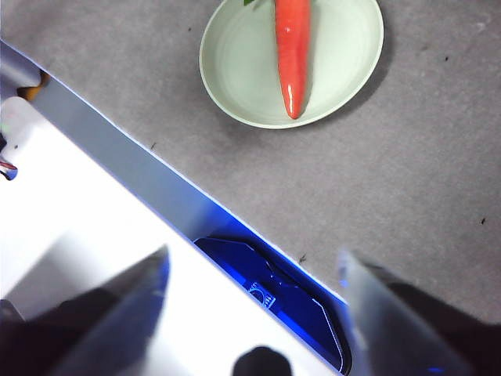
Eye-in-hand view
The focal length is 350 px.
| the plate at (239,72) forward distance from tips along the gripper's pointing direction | 31.6 cm |
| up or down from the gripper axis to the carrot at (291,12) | up |
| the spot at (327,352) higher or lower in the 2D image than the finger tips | lower |
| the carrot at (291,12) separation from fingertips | 31.6 cm |
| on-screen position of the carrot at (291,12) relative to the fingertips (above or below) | above |
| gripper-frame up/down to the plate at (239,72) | 4.8 cm up |
